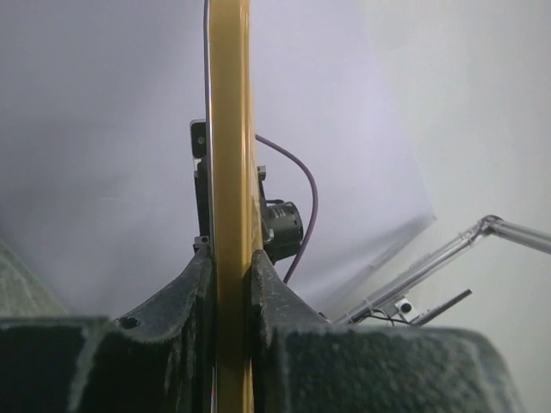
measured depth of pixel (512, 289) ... 111.4 cm
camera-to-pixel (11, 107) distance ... 66.2 cm
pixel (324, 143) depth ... 82.8 cm
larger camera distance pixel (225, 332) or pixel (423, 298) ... pixel (423, 298)
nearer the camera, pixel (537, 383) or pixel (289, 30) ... pixel (289, 30)
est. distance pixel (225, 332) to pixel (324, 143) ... 74.3 cm
